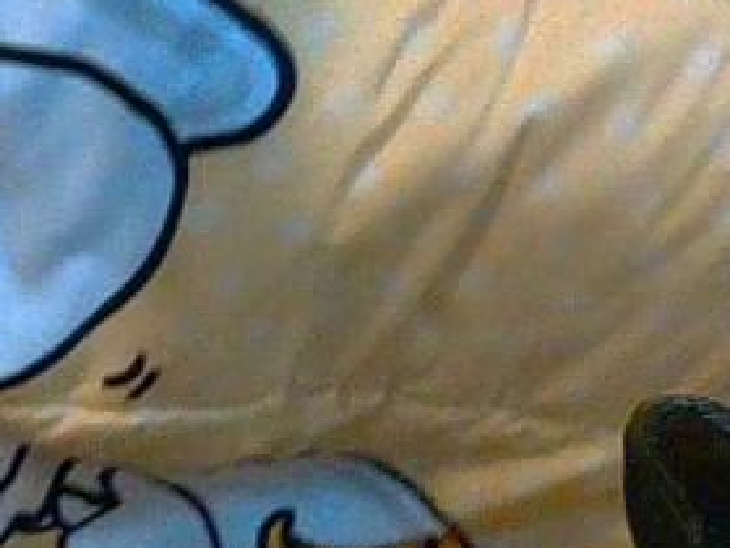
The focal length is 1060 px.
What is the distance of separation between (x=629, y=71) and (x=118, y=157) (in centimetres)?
15.8

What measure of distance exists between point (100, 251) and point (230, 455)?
115mm

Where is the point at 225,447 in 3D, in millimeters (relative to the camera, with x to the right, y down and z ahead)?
(-55, 69, 412)

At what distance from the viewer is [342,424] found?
427 mm

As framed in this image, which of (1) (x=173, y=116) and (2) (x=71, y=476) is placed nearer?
(1) (x=173, y=116)

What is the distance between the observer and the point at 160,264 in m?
0.35

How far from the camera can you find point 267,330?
369mm

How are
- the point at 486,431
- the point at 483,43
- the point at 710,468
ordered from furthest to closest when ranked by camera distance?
the point at 486,431, the point at 483,43, the point at 710,468

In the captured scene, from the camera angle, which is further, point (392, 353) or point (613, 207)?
point (392, 353)

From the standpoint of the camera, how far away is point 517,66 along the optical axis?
0.33 meters

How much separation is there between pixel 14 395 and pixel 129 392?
0.04 metres

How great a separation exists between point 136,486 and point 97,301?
0.15 metres

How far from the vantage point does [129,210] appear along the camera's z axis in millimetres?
340

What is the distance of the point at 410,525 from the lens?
498 millimetres

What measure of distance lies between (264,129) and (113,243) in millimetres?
64

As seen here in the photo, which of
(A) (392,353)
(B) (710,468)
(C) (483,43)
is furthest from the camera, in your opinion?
(A) (392,353)

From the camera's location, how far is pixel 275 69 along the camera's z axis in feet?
1.07

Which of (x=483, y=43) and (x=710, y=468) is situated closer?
(x=710, y=468)

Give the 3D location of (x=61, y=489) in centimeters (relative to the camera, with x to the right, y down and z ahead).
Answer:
(-13.6, 9.7, 45.8)

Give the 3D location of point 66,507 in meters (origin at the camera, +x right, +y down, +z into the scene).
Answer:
(-0.136, 0.107, 0.466)

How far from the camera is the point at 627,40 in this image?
1.087 feet

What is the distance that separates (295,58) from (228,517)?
0.25 metres

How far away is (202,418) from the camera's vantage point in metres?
0.39
